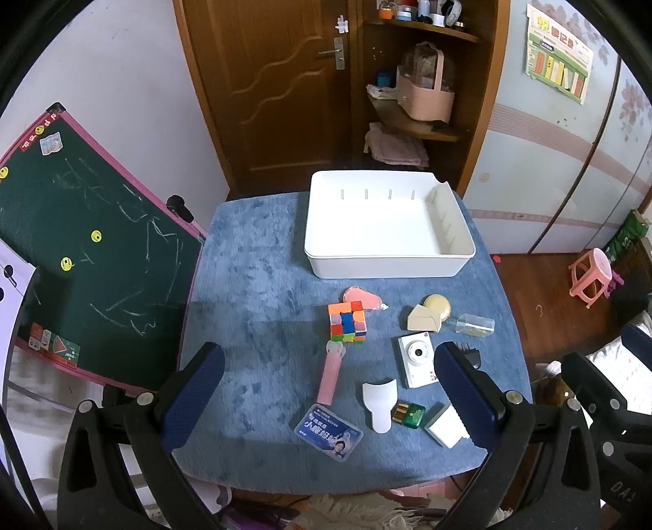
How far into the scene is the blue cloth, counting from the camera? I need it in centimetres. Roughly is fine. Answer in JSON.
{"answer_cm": 46}
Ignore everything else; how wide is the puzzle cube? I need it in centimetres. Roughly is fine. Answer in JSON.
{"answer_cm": 5}
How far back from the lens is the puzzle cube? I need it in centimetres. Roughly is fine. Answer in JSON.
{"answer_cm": 37}
